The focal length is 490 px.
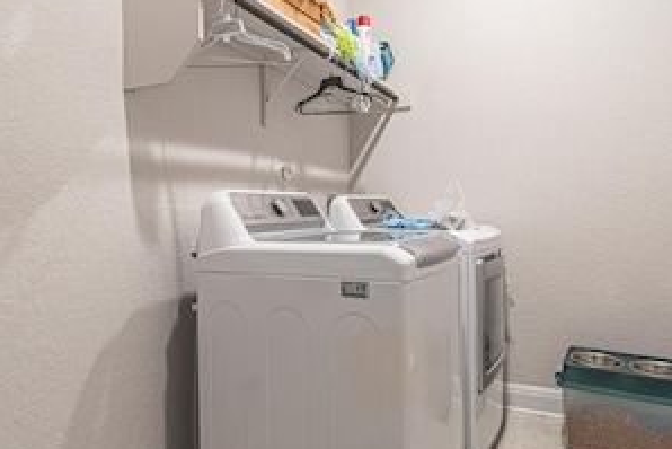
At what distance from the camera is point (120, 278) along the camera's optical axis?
1.41 m

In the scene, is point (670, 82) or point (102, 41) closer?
point (102, 41)

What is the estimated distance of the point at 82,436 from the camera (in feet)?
4.24

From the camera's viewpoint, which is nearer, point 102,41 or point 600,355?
point 102,41

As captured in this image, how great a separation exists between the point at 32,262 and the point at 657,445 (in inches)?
92.9

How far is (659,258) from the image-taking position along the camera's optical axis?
2335 millimetres

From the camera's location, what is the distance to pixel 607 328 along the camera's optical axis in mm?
2430

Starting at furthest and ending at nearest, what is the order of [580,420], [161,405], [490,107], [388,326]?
1. [490,107]
2. [580,420]
3. [161,405]
4. [388,326]

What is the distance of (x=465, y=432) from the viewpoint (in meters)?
1.95

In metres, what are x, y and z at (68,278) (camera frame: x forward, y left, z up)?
(1.25, 0.70, -0.13)

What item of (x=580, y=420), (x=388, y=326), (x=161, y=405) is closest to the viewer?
(x=388, y=326)

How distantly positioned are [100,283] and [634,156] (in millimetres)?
2344

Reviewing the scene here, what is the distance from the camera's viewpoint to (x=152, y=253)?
1.52m

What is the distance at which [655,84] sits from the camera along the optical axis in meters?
2.30

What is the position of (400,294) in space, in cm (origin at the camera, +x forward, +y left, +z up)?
(118, -15, -16)

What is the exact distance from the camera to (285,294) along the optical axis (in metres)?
1.31

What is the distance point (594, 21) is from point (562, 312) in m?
1.43

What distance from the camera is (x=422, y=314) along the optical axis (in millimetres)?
1270

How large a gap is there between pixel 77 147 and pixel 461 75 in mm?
2031

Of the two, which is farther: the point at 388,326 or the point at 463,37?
the point at 463,37

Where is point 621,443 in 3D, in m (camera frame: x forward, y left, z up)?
(2.12, -1.18, -0.90)

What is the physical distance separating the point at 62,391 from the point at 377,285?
33.2 inches

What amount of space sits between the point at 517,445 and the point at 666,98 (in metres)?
1.72
